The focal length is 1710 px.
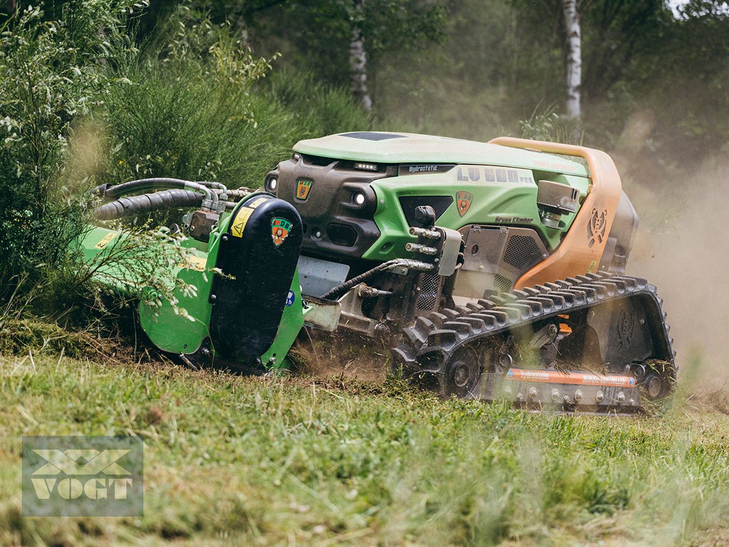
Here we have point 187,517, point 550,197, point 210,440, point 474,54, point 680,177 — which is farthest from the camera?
point 474,54

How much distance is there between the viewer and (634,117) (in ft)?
147

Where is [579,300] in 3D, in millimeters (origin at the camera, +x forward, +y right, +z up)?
(12539, 1572, -198)

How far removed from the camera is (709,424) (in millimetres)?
13859

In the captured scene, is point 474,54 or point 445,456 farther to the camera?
point 474,54

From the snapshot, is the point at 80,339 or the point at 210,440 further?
the point at 80,339

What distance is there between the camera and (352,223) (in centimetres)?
1154

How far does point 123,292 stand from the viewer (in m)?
10.5

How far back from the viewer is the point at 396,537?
599 centimetres

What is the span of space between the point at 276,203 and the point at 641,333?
205 inches

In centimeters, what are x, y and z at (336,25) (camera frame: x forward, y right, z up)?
(3141, -51, 455)

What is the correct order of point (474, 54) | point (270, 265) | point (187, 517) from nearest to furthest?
1. point (187, 517)
2. point (270, 265)
3. point (474, 54)

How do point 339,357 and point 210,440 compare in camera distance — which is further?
point 339,357

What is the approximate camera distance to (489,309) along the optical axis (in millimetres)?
11648

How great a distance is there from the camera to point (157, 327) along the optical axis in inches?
392

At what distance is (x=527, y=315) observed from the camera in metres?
11.7

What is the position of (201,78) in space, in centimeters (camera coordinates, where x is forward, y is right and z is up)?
(1862, -177, 212)

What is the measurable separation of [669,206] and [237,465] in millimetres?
19941

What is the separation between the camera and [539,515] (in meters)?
6.70

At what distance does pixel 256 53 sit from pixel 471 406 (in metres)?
32.5

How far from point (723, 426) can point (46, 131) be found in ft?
20.2

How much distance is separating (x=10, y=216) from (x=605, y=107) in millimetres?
36167

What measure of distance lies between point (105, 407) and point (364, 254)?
4.16 meters
